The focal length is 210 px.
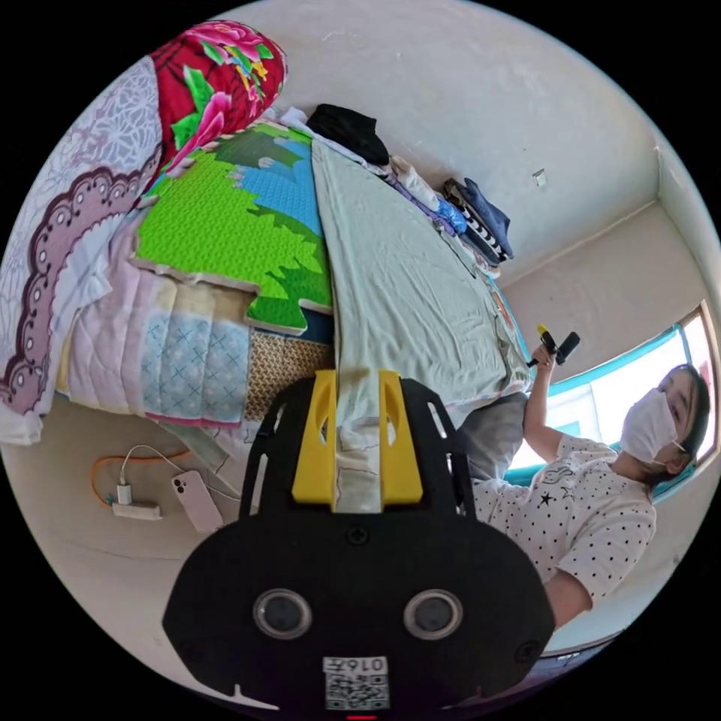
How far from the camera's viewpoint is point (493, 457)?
0.69 m

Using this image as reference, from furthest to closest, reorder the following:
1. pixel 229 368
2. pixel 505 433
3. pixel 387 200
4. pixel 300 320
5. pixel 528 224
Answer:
pixel 528 224 > pixel 505 433 > pixel 387 200 > pixel 300 320 > pixel 229 368

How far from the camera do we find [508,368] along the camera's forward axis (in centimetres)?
57.4

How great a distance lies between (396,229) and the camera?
0.41 m

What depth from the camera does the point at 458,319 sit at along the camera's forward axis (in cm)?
42.1

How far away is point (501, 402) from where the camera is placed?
0.77 m

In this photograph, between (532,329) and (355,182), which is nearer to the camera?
(355,182)

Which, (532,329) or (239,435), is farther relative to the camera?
(532,329)

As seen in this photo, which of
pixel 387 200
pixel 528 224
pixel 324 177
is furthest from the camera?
pixel 528 224

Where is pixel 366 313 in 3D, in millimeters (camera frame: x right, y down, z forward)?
(1, -59, 230)

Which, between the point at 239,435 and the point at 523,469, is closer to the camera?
the point at 239,435

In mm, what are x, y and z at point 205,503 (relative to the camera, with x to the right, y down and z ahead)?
(-505, 431, 468)

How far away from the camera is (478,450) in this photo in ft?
2.28

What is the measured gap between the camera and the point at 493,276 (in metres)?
1.18

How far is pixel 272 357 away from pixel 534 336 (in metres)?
2.46

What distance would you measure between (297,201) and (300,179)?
0.277ft

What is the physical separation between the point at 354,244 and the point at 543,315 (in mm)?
2353

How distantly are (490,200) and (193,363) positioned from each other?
173.4 centimetres

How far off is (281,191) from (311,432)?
0.959 feet

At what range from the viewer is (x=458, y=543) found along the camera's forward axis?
41 mm

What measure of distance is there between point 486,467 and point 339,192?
917mm

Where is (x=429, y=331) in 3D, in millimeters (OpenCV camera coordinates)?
(100, -55, 318)

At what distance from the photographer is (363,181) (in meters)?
0.44
